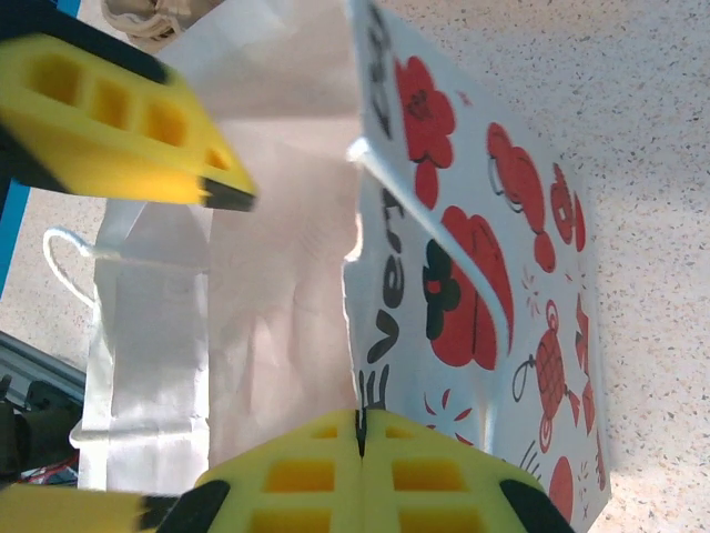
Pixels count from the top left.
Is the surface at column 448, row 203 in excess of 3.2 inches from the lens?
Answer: yes
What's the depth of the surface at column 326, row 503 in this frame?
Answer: 5.8 centimeters
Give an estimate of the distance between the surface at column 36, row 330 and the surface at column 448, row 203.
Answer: 66.2 centimeters
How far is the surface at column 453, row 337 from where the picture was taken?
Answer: 13.1 centimeters
